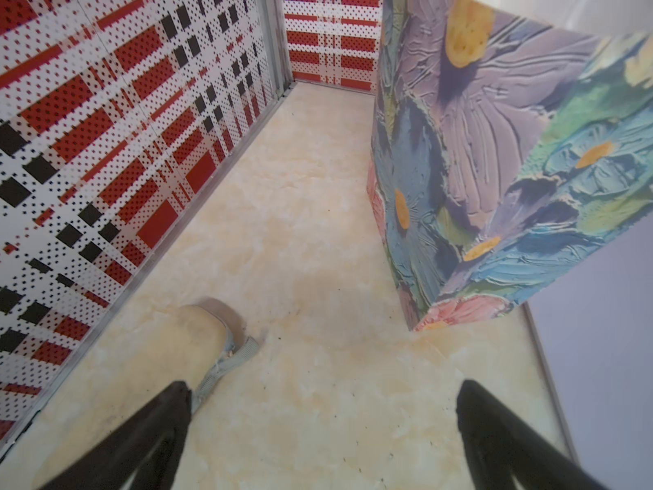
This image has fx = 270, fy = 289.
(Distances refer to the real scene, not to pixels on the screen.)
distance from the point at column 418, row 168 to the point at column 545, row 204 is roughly 7.9cm
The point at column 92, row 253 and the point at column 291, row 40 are 50.9cm apart.
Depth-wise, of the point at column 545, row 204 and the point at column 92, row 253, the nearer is the point at column 545, row 204.
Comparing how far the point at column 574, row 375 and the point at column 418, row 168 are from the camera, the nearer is the point at column 418, row 168.
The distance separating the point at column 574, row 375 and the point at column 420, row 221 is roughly 23.1cm.
